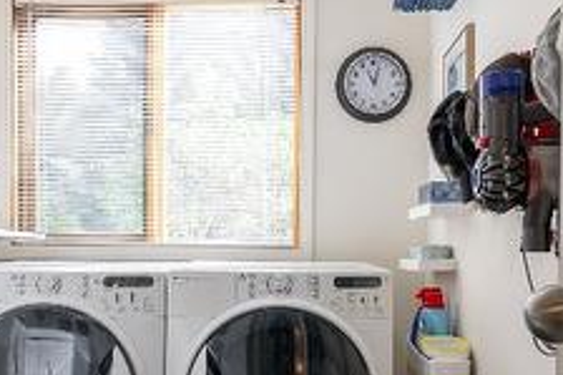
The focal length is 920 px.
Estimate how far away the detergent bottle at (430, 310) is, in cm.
295.6
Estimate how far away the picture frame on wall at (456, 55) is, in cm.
280.3
